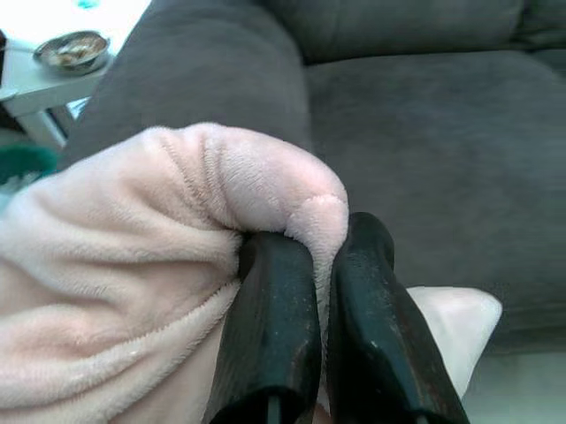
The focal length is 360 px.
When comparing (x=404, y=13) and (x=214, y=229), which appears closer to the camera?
(x=214, y=229)

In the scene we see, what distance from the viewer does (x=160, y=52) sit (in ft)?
1.359

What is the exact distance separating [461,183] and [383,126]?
131 mm

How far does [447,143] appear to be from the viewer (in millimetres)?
468

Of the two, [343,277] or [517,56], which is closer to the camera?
[343,277]

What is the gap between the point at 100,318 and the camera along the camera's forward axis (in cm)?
8.5

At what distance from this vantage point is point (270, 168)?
8.2 cm

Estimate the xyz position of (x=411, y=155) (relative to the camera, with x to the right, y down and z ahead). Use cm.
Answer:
(15.8, -7.2, 45.9)

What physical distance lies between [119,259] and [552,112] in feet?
2.025

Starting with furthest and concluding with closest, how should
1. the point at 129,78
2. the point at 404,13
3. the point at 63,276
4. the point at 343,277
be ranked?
the point at 404,13
the point at 129,78
the point at 63,276
the point at 343,277

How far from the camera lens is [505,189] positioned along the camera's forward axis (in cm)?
42.7

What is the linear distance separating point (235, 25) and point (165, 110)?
0.250 metres

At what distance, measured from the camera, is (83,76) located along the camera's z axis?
81.3 cm

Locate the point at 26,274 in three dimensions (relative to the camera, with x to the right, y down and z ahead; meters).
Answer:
(-0.065, 0.015, 0.088)

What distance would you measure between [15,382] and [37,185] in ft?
0.164

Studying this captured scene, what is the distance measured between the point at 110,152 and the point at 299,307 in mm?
70

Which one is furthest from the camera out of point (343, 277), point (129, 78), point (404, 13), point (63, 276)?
point (404, 13)

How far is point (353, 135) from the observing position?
49.0cm

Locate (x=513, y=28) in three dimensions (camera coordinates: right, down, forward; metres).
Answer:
(0.432, -0.352, 0.682)

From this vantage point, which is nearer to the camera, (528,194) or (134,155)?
(134,155)

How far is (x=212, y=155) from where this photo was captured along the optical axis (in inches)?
3.46

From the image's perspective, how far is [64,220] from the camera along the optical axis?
0.088 metres
